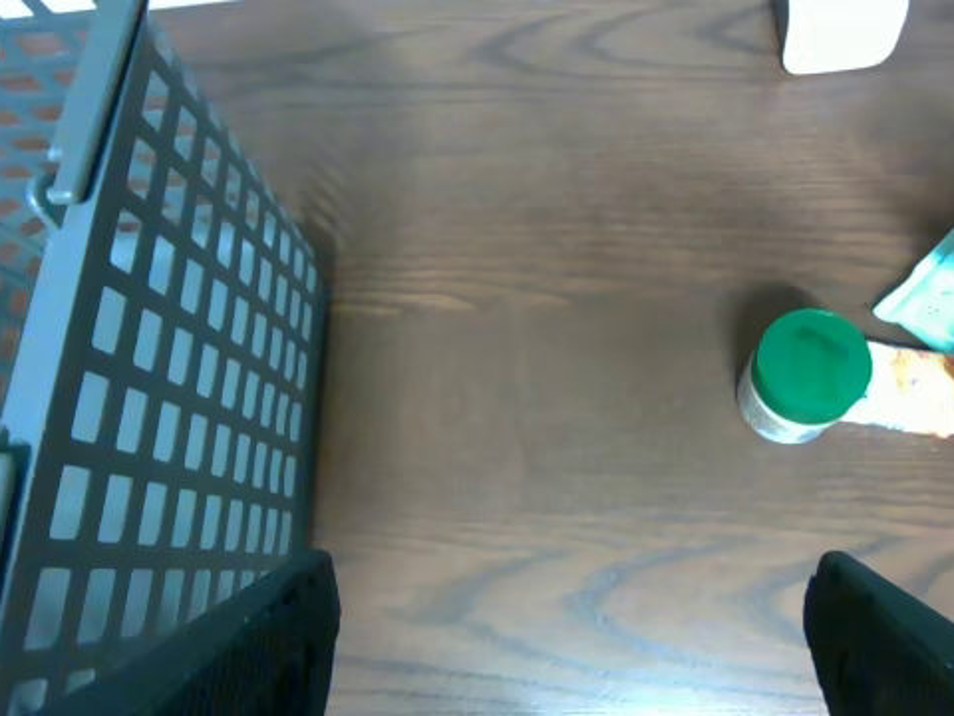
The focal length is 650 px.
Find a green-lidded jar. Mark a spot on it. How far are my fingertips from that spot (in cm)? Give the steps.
Where the fingertips would meet: at (560, 587), depth ≈ 9.5 cm
Green-lidded jar: at (807, 374), depth ≈ 36.7 cm
Ahead = object depth − fingertip depth = 36.7 − 9.5 = 27.2 cm
Right of the fingertips ≈ 13.8 cm
Down from the fingertips ≈ -2.4 cm
Total distance = √(ahead² + right² + down²) = √(27.2² + 13.8² + (-2.4)²) = 30.6 cm
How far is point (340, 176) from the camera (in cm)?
54.6
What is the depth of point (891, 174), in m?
0.498
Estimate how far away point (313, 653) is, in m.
0.092
